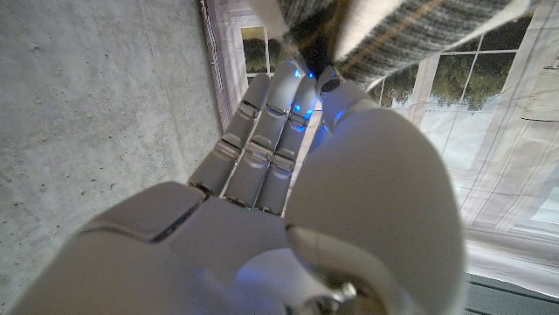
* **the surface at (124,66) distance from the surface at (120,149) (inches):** 7
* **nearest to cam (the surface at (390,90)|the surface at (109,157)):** surface at (109,157)
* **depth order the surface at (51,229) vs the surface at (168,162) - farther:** surface at (168,162)
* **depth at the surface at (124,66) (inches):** 18
